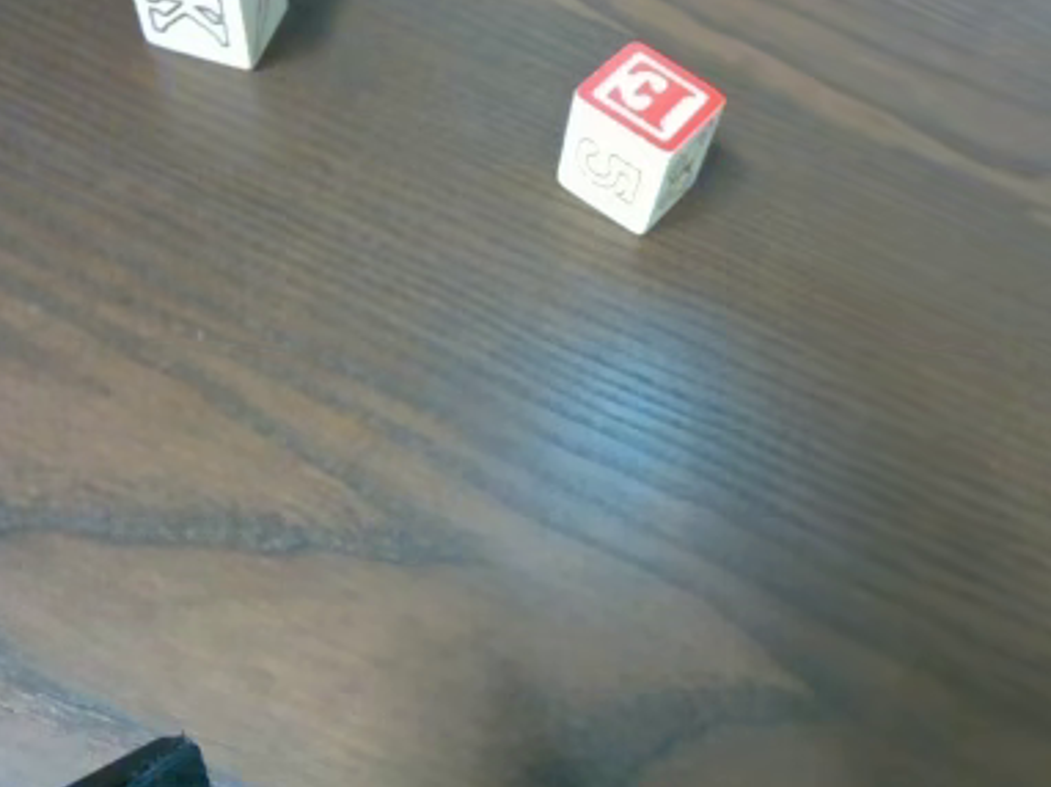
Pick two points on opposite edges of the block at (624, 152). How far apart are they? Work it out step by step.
Real size: about 4.1 cm
Endpoints: (591, 205), (679, 66)
Size in the image = sqrt((679 - 591)^2 + (205 - 66)^2) = 165 px
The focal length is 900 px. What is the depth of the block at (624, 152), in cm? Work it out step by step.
Distance from the camera = focal length * real size / size in the image = 900 * 4.1 / 165 = 22.4 cm
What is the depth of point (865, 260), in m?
0.257
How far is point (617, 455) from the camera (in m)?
0.211
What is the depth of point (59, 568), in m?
0.174
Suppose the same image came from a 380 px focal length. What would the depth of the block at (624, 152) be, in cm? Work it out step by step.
Distance from the camera = focal length * real size / size in the image = 380 * 4.1 / 165 = 9.4 cm
